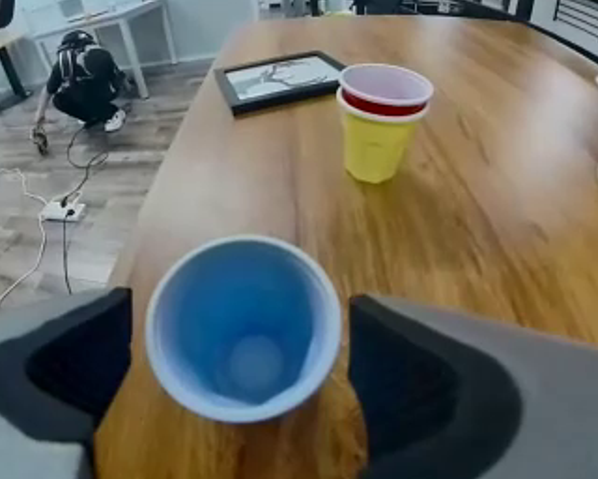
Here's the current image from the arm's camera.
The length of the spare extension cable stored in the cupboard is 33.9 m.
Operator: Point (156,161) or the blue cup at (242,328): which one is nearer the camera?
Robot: blue cup at (242,328)
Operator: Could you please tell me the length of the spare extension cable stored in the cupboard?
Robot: The spare extension cable stored in the cupboard is 33.9 m long.
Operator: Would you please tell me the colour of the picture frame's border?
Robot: Black
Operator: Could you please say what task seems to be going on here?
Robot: The gripper seems to be picking up or placing a cup, perhaps to stack it with the others.
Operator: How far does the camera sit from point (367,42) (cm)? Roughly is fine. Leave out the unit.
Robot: 52
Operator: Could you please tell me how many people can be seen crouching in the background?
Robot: One person
